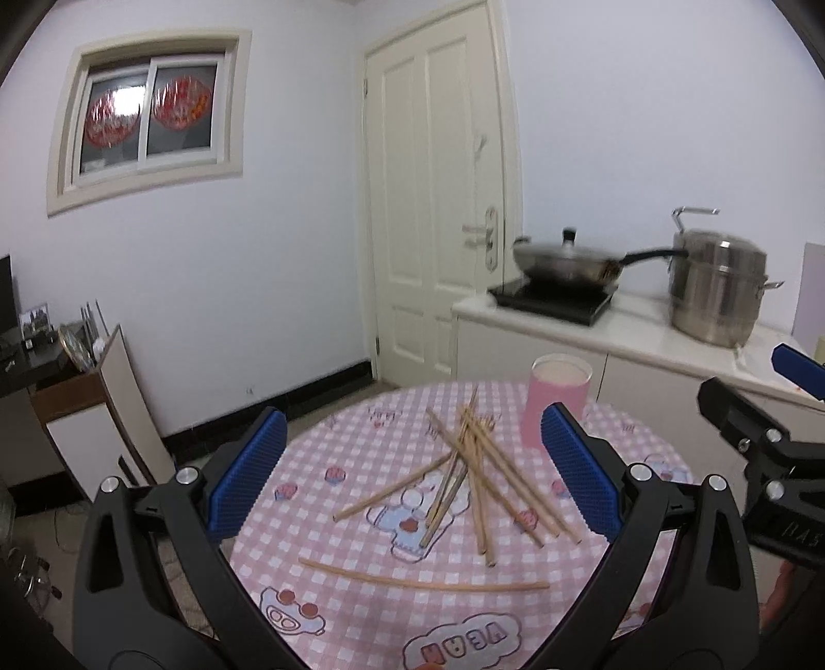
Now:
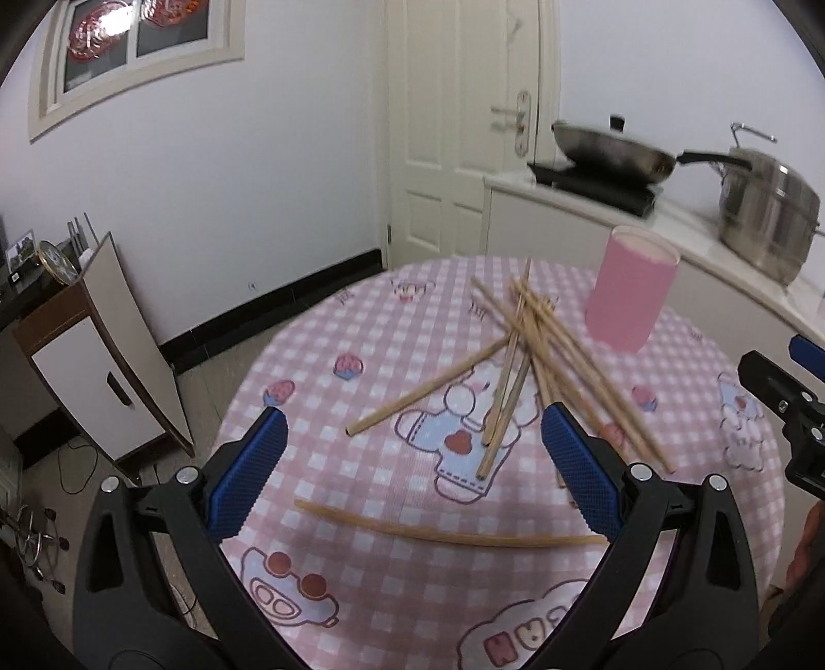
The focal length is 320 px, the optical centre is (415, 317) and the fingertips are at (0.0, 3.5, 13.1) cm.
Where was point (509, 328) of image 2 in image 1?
[453, 446]
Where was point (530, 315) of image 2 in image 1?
[471, 435]
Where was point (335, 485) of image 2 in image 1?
[325, 550]
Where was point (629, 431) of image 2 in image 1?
[543, 515]
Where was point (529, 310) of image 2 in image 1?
[470, 431]
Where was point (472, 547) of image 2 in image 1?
[414, 588]
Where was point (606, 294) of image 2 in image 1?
[532, 413]
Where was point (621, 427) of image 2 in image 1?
[536, 513]
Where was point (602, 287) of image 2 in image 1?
[530, 407]
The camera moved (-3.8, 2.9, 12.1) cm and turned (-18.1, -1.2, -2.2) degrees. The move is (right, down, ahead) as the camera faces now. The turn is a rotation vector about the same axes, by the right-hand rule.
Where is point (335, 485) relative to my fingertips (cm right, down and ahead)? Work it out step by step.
In image 1: (325, 550)
Lens distortion: too large to triangulate
Estimated depth ≈ 18.6 cm
Right of the camera ≈ -5.2 cm
Down from the camera ≈ 11.1 cm
From the fingertips = (right, down, depth) - fingertips = (-5.2, 11.1, 18.6) - (0.0, 3.5, 13.1) = (-5.2, 7.6, 5.5) cm
Is that point where the fingertips would close? no
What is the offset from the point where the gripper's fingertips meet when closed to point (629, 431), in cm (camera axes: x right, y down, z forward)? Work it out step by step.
In image 1: (543, 515)
Lens distortion: too large to triangulate
Estimated depth ≈ 20.6 cm
Right of the camera ≈ 17.6 cm
Down from the camera ≈ 9.3 cm
From the fingertips = (right, down, depth) - fingertips = (17.6, 9.3, 20.6) - (0.0, 3.5, 13.1) = (17.6, 5.8, 7.5) cm
Is that point where the fingertips would close? no
